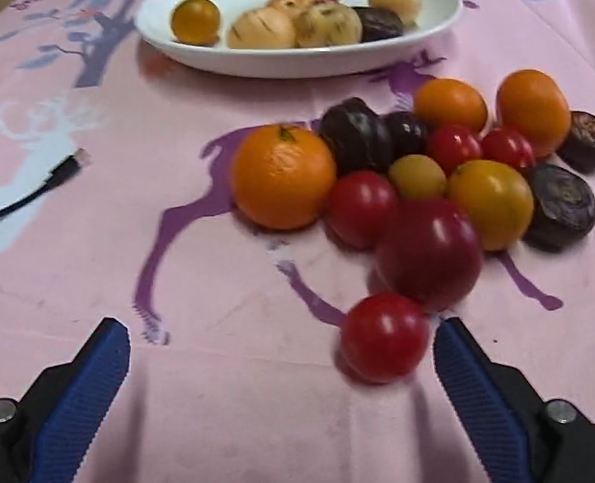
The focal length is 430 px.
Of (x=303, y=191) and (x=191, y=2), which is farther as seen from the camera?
(x=191, y=2)

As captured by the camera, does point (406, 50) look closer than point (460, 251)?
No

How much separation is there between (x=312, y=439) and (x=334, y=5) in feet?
0.763

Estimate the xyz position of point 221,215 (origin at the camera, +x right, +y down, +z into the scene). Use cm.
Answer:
(-3.4, -1.2, 19.2)

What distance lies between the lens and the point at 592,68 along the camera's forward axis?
0.277 m

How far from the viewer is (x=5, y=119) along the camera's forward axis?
0.819 feet

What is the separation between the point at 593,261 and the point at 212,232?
7.03 inches

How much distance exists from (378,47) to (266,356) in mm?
172

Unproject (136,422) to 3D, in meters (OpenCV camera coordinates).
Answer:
(-0.056, 0.065, 0.133)

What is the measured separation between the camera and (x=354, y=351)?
13.1 centimetres

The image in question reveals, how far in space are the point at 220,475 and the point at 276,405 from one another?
3.1 cm

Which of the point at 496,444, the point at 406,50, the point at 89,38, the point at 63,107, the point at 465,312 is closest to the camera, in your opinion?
the point at 496,444

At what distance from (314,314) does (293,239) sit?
37mm

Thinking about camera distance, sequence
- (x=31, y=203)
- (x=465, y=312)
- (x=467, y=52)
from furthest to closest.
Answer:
1. (x=467, y=52)
2. (x=31, y=203)
3. (x=465, y=312)

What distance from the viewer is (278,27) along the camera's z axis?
225 mm

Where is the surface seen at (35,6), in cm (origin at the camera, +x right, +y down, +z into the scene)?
(-35.6, -31.5, 43.3)

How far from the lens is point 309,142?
0.171m

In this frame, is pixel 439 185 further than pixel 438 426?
Yes

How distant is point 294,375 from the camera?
0.145 m

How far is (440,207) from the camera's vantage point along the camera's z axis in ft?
0.477

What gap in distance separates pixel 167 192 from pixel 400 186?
11.1cm

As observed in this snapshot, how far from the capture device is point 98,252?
0.180 m

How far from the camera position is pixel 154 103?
9.96 inches
